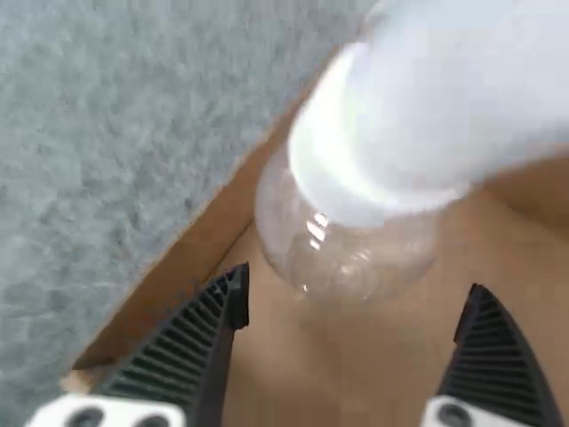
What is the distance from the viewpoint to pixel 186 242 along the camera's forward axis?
140 millimetres

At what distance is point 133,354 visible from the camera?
9.1 centimetres

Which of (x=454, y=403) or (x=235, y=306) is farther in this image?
(x=235, y=306)

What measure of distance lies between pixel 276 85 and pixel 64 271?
0.463 feet

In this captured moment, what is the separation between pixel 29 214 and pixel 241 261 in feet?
0.34

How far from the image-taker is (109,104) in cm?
21.7

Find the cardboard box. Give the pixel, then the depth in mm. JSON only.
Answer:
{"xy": [170, 285], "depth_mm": 146}

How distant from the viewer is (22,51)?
0.760 feet

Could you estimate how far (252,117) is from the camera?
0.21 metres

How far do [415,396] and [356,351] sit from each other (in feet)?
0.09

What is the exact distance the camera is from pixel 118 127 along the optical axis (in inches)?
8.32

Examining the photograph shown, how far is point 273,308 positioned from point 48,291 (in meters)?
0.10

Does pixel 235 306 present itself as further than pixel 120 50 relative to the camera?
No

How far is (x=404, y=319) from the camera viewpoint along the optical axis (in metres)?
0.17

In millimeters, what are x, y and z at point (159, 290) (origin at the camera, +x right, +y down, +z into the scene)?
(-47, 27, 141)

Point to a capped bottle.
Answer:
(356, 241)

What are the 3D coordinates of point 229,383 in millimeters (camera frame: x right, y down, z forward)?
(-26, 68, 162)

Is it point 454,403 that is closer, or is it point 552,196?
point 454,403

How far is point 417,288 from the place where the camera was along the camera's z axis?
6.99 inches
